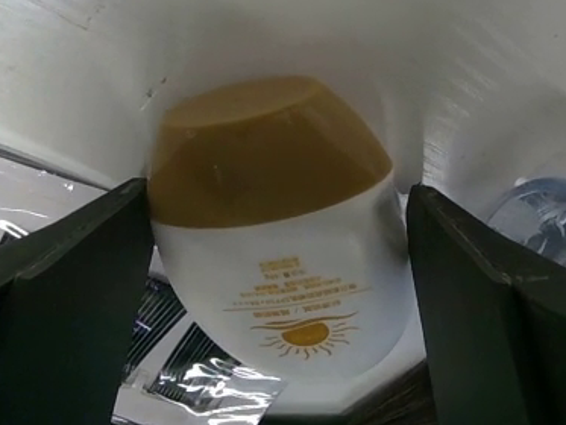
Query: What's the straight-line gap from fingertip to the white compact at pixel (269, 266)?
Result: 2.3 cm
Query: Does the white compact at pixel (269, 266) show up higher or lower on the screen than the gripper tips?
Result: lower
